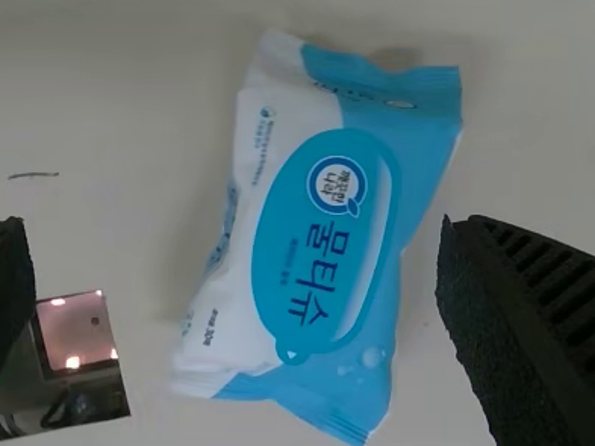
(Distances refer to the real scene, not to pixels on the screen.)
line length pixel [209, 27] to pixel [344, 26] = 5.9 centimeters
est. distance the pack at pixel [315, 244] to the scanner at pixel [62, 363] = 14.4 centimeters
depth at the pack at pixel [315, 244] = 20.4 centimeters
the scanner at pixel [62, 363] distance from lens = 27.1 centimeters
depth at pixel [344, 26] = 25.4 centimeters
